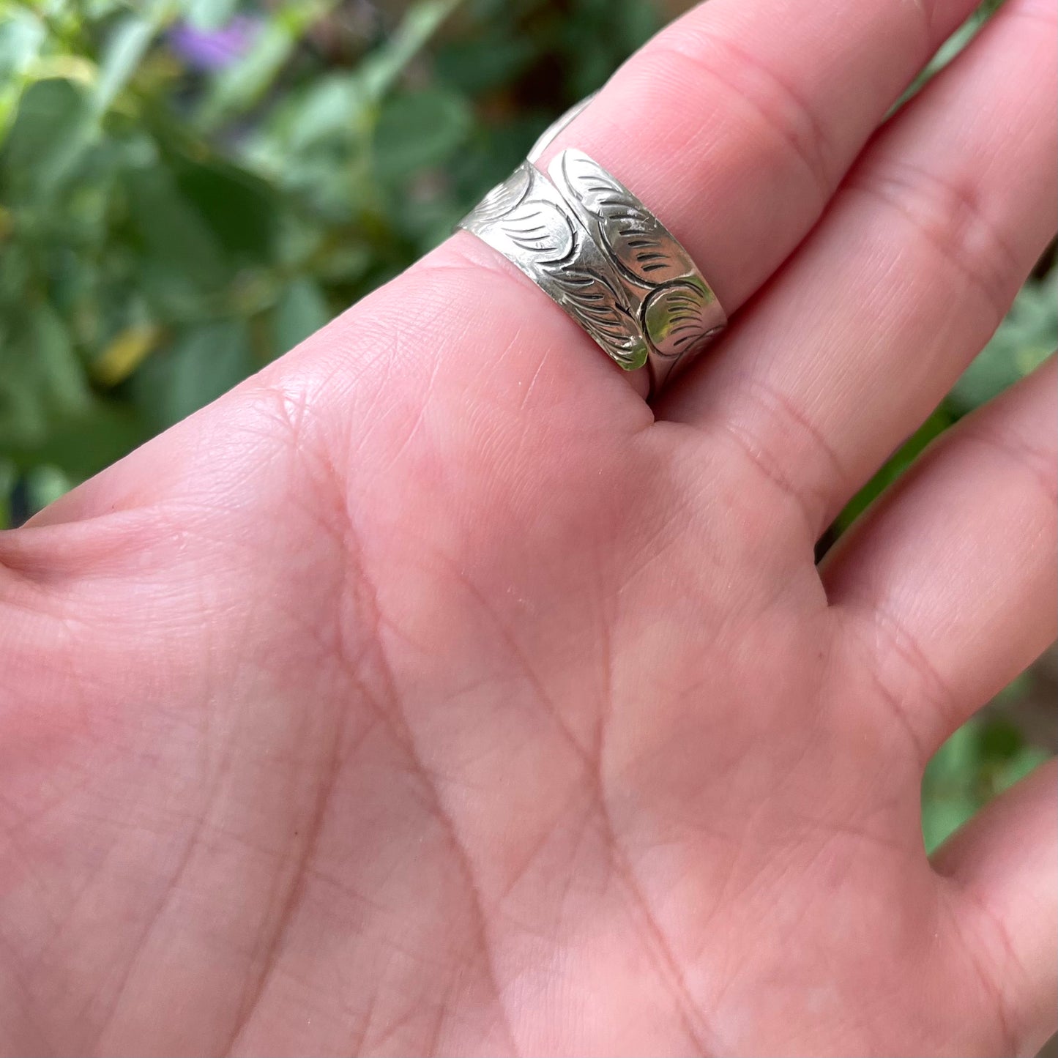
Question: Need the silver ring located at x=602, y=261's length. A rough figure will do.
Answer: 2 cm

